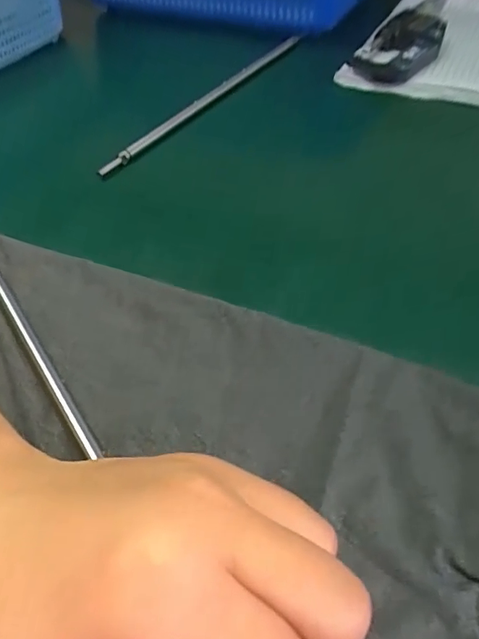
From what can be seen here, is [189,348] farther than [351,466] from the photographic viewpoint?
Yes

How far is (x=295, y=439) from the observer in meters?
0.181

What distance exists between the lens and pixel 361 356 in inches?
7.82

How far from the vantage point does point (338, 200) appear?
563 mm

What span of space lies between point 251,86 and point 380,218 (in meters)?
0.252

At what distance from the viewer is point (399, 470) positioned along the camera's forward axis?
0.552 feet

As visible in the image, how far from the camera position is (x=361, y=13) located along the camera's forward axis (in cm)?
47.8

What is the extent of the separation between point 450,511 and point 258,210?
0.447 meters

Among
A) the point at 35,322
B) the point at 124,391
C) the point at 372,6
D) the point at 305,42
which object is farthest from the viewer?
the point at 372,6

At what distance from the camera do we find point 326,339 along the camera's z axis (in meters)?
0.204

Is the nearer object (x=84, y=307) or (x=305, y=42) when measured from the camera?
(x=84, y=307)

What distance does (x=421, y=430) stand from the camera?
0.180m

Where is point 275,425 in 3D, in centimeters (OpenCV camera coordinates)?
(1.4, 4.2, 18.6)

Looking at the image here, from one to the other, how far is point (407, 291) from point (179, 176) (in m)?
0.379

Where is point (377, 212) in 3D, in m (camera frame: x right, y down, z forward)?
(0.167, -0.129, 0.580)

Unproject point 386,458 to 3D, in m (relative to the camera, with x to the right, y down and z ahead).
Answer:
(0.054, 0.051, 0.172)

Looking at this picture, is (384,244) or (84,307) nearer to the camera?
(84,307)

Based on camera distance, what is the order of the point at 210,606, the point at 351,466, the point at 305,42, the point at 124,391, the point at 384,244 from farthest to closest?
the point at 384,244
the point at 305,42
the point at 124,391
the point at 351,466
the point at 210,606

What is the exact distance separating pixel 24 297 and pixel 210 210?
0.330 meters

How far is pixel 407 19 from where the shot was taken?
424 millimetres

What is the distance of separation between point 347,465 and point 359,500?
1.3 centimetres

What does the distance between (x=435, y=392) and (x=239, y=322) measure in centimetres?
8.7

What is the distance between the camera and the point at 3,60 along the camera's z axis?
43.8 centimetres
